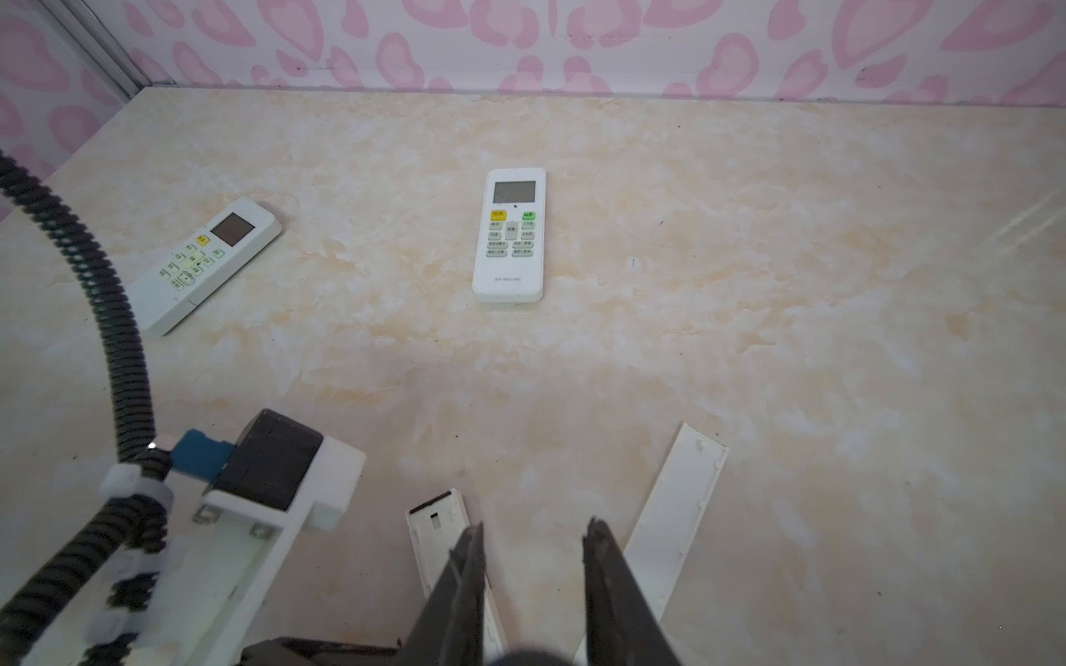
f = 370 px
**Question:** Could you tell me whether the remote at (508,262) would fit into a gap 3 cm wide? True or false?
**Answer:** False

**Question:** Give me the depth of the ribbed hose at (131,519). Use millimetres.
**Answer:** 111

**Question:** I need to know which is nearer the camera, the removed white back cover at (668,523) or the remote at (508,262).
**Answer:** removed white back cover

